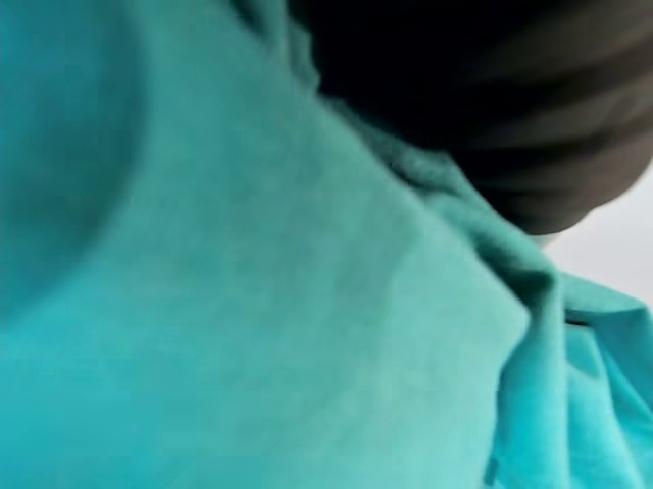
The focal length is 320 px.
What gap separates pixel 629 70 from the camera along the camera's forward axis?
0.186 feet

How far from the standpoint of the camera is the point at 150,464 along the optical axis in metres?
0.042

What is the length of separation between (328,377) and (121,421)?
1.14 inches

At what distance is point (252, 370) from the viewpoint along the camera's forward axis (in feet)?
0.157

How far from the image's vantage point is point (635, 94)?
2.38 inches

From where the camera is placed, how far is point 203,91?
0.049m

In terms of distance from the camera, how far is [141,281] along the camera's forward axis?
4.6cm

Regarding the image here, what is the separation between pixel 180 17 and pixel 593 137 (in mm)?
73

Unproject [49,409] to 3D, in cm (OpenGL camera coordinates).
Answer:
(-3.7, -1.9, -4.1)

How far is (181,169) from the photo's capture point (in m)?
0.048

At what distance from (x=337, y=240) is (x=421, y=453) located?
0.040 meters

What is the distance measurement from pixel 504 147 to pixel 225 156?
5.3cm

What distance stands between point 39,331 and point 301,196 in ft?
0.136

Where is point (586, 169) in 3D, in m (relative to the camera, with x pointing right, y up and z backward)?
(0.049, 0.018, -0.063)

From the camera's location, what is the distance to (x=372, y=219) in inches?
2.27

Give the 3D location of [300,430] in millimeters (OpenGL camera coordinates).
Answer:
(-5, -25, -48)

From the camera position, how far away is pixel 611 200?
71 millimetres

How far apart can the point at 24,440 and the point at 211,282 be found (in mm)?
30
